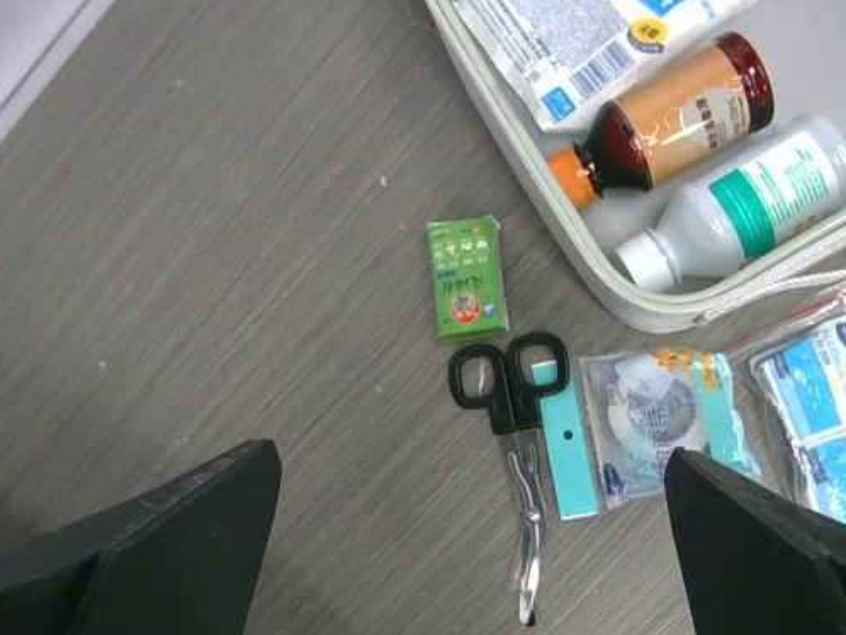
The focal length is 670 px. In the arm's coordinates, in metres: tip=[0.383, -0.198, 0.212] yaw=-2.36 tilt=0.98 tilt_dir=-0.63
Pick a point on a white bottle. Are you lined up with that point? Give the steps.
White bottle: at (797, 175)
Going straight down, the gripper lands at: (557, 445)
Gap right in the picture ≈ 0.104 m
Gap up in the picture ≈ 0.111 m
Picture right, in the arm's axes = (cos(yaw), sin(yaw)) = (cos(-2.36), sin(-2.36)) = (-0.710, -0.704)
Picture up, in the arm's axes = (-sin(yaw), cos(yaw)) = (0.704, -0.710)
Move = gap right · picture right + gap up · picture up = 0.104 · (-0.710, -0.704) + 0.111 · (0.704, -0.710) = (0.004, -0.152) m
Target = tip + move = (0.383, -0.198) + (0.004, -0.152) = (0.387, -0.350) m
Distance to move = √(0.004² + (-0.152)²) = 0.152 m
Lined up (within 0.02 m)? 0.152 ≥ 0.02, so no
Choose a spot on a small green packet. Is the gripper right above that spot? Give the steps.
Small green packet: at (469, 292)
Going straight down, the gripper lands at: (557, 445)
Gap right in the picture ≈ -0.041 m
Gap up in the picture ≈ 0.074 m
Picture right, in the arm's axes = (cos(yaw), sin(yaw)) = (cos(-2.36), sin(-2.36)) = (-0.710, -0.704)
Picture up, in the arm's axes = (-sin(yaw), cos(yaw)) = (0.704, -0.710)
Move = gap right · picture right + gap up · picture up = -0.041 · (-0.710, -0.704) + 0.074 · (0.704, -0.710) = (0.081, -0.024) m
Target = tip + move = (0.383, -0.198) + (0.081, -0.024) = (0.464, -0.222) m
Distance to move = √(0.081² + (-0.024)²) = 0.084 m
Lined up (within 0.02 m)? 0.084 ≥ 0.02, so no
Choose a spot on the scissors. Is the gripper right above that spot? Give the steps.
Scissors: at (510, 403)
Going straight down, the gripper lands at: (557, 445)
Gap right in the picture ≈ -0.023 m
Gap up in the picture ≈ 0.021 m
Picture right, in the arm's axes = (cos(yaw), sin(yaw)) = (cos(-2.36), sin(-2.36)) = (-0.710, -0.704)
Picture up, in the arm's axes = (-sin(yaw), cos(yaw)) = (0.704, -0.710)
Move = gap right · picture right + gap up · picture up = -0.023 · (-0.710, -0.704) + 0.021 · (0.704, -0.710) = (0.031, 0.001) m
Target = tip + move = (0.383, -0.198) + (0.031, 0.001) = (0.414, -0.197) m
Distance to move = √(0.031² + 0.001²) = 0.031 m
Lined up (within 0.02 m)? 0.031 ≥ 0.02, so no
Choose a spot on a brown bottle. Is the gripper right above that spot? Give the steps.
Brown bottle: at (710, 99)
Going straight down, the gripper lands at: (557, 445)
Gap right in the picture ≈ 0.071 m
Gap up in the picture ≈ 0.147 m
Picture right, in the arm's axes = (cos(yaw), sin(yaw)) = (cos(-2.36), sin(-2.36)) = (-0.710, -0.704)
Picture up, in the arm's axes = (-sin(yaw), cos(yaw)) = (0.704, -0.710)
Move = gap right · picture right + gap up · picture up = 0.071 · (-0.710, -0.704) + 0.147 · (0.704, -0.710) = (0.053, -0.154) m
Target = tip + move = (0.383, -0.198) + (0.053, -0.154) = (0.436, -0.352) m
Distance to move = √(0.053² + (-0.154)²) = 0.163 m
Lined up (within 0.02 m)? 0.163 ≥ 0.02, so no
